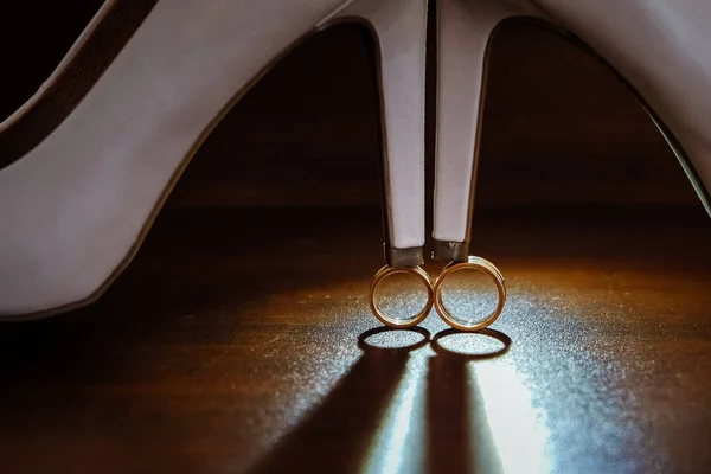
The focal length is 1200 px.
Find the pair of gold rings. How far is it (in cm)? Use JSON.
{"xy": [437, 294], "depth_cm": 36.0}
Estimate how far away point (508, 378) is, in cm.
33.0
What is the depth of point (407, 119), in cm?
33.8
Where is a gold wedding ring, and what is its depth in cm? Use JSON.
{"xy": [475, 267], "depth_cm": 35.5}
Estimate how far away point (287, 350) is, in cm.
35.0
